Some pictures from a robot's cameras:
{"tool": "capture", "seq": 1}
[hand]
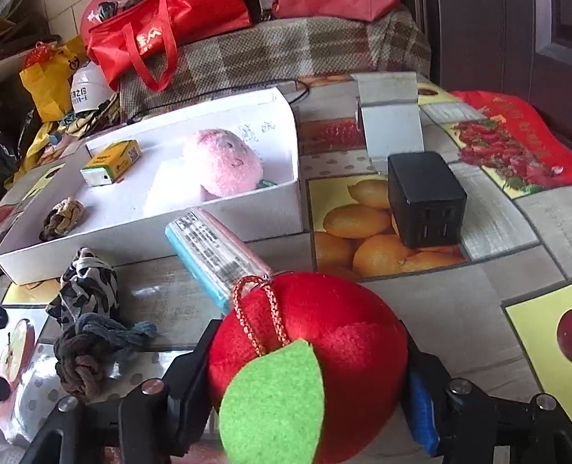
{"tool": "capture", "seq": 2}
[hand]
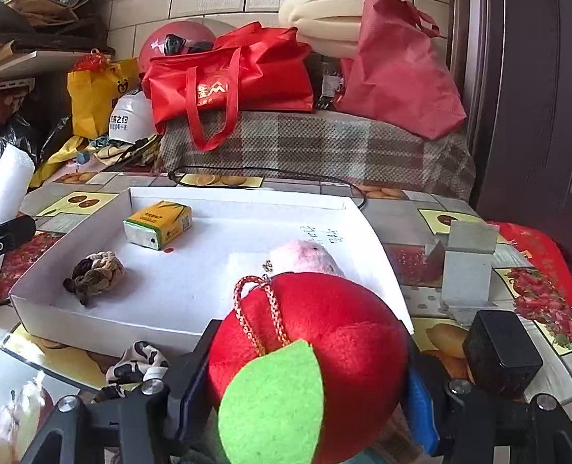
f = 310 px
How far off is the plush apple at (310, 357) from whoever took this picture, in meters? 0.070 meters
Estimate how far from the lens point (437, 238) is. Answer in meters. 0.295 meters
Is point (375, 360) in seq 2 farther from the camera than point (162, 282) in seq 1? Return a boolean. False
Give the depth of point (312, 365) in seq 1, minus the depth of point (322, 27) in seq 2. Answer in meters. -0.561 meters
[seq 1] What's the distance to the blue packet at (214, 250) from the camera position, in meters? 0.139 meters
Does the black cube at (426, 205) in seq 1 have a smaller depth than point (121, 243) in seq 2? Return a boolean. True
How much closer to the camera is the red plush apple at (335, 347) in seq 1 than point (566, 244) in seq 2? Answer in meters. 0.390 meters
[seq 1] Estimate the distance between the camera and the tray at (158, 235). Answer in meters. 0.202 meters
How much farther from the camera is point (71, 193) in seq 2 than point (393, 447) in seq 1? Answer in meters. 0.397 meters
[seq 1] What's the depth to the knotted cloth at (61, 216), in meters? 0.260 meters
